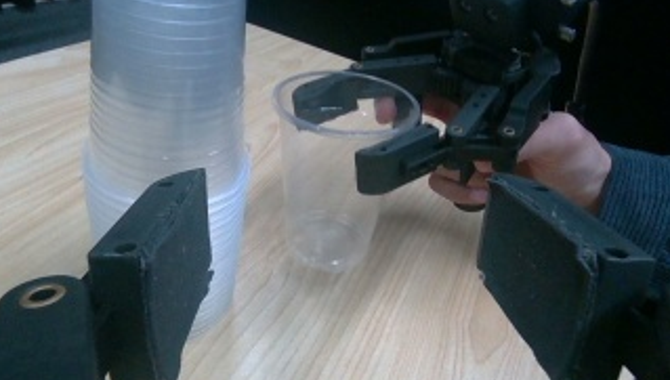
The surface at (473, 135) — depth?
Approximately 21.3cm.
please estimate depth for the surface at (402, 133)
It's about 20.6cm away.
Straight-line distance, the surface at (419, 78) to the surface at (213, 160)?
roughly 14.1cm
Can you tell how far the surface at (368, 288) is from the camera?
28.7cm or so.
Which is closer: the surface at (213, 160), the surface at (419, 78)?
The surface at (213, 160) is in front.
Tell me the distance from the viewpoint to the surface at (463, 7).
Estimated at 25.1cm.
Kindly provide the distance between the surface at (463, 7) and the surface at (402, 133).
Estimated: 9.4cm.
